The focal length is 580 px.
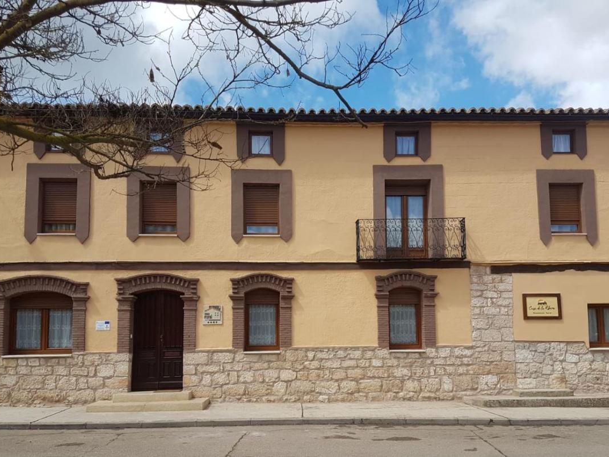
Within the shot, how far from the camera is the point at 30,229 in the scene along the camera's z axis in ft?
40.6

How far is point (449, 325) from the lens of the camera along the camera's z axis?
12.6 m

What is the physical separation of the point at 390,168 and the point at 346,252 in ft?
7.08

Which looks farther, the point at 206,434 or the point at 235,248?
the point at 235,248

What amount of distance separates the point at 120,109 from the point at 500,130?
864 centimetres

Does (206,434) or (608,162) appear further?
(608,162)

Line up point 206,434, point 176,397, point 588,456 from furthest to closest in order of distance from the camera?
point 176,397, point 206,434, point 588,456

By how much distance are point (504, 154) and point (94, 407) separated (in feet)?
33.6

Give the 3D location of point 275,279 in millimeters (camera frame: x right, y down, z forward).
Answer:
(-626, 1094, 12514)

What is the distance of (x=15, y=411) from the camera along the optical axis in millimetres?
11327

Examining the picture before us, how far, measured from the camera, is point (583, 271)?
1276 centimetres

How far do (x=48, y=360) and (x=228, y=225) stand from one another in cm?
465

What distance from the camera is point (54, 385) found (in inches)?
472

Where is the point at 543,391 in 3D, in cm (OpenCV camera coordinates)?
(498, 341, 1198)

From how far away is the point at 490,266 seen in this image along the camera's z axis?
41.9 feet

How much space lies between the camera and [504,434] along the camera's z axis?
369 inches

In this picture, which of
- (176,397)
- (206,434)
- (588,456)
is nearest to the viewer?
(588,456)

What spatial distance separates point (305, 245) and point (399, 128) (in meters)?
3.43

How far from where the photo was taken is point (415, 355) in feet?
40.9

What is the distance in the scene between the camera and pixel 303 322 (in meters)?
12.5

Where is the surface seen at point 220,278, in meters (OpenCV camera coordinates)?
(-1.82, 1.08, 12.53)

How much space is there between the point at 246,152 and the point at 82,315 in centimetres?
495
